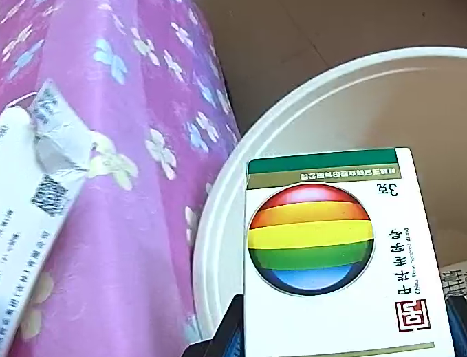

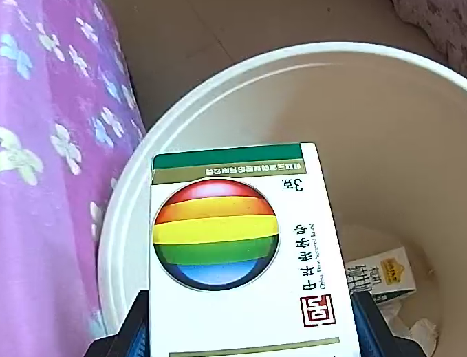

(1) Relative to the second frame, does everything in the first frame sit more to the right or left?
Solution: right
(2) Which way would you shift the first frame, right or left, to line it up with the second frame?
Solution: left
